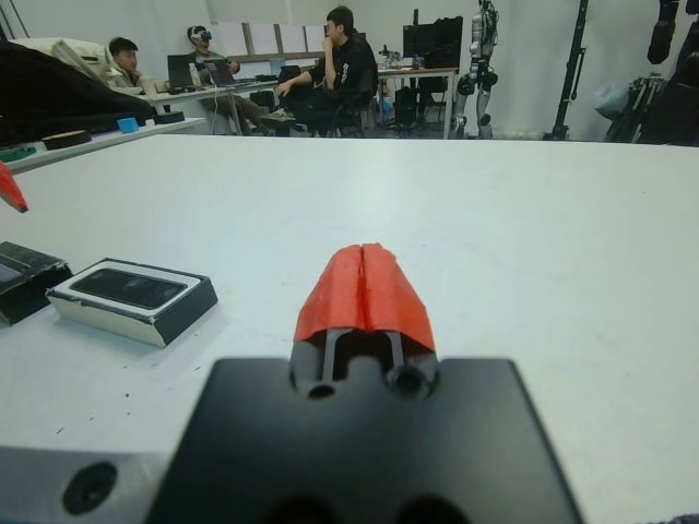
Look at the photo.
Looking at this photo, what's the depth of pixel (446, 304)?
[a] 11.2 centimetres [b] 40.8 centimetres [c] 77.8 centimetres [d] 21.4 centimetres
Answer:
d
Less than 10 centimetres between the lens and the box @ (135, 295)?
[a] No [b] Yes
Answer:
a
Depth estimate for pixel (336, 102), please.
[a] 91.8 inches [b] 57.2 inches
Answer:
a
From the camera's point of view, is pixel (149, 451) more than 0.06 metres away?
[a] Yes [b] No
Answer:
a
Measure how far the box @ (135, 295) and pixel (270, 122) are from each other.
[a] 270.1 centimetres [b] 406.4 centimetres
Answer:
a
